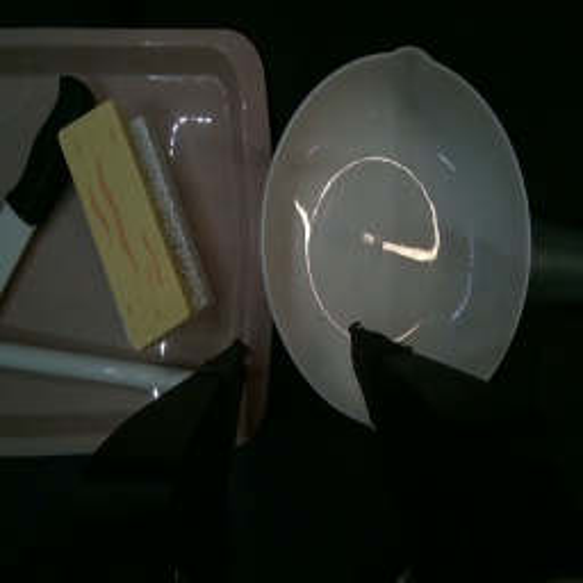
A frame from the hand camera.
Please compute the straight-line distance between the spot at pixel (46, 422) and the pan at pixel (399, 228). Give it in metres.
0.194 m

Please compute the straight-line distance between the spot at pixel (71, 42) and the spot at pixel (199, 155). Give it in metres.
0.073 m

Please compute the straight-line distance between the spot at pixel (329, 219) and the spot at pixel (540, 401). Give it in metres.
0.134 m

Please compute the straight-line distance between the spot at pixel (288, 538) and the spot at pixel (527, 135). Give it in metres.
0.206 m

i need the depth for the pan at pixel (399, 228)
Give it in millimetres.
183 mm

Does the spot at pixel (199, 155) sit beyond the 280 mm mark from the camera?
no

